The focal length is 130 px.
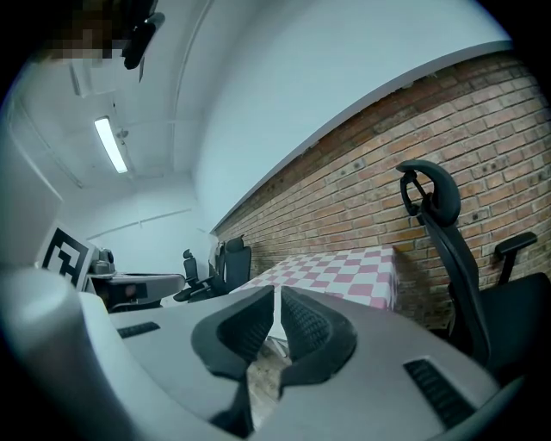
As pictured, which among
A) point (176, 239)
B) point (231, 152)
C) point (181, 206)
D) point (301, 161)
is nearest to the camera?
point (301, 161)

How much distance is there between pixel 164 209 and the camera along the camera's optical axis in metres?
2.416

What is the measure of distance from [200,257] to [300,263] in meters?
2.663

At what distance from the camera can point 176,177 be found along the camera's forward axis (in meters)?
2.721

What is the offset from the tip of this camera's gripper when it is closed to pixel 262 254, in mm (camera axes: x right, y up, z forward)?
(-170, -349, 1412)

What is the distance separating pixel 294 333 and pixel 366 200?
71.3 cm

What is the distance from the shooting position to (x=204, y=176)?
6.759 ft

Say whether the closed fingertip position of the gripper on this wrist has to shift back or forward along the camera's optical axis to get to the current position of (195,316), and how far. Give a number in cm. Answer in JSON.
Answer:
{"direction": "back", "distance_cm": 5.3}

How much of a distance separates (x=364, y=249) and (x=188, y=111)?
8.807 ft

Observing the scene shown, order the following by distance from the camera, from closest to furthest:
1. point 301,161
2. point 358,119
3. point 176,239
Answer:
1. point 358,119
2. point 301,161
3. point 176,239

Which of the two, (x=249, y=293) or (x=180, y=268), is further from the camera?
(x=180, y=268)

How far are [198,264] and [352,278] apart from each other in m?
3.060

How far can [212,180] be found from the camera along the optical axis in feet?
5.900

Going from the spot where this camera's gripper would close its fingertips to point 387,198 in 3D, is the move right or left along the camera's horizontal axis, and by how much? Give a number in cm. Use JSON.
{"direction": "right", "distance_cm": 54.4}

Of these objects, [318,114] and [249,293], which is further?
[318,114]

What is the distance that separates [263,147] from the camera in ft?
2.806

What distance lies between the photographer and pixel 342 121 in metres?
0.510

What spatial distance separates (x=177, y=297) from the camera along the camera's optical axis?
1797 millimetres

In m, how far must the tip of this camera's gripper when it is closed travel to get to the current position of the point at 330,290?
0.449

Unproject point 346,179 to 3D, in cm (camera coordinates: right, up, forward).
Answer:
(38.1, 22.7, 64.9)

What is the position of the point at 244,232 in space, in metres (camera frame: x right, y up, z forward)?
(-0.446, -0.153, 1.726)

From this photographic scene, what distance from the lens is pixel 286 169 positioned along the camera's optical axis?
3.075 feet

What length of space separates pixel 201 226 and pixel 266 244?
2.209m

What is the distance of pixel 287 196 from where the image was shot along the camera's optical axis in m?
1.005

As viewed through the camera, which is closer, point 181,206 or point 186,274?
point 186,274

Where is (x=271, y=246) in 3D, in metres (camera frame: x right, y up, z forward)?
(-0.056, -0.268, 1.327)

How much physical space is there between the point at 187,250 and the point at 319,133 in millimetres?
2876
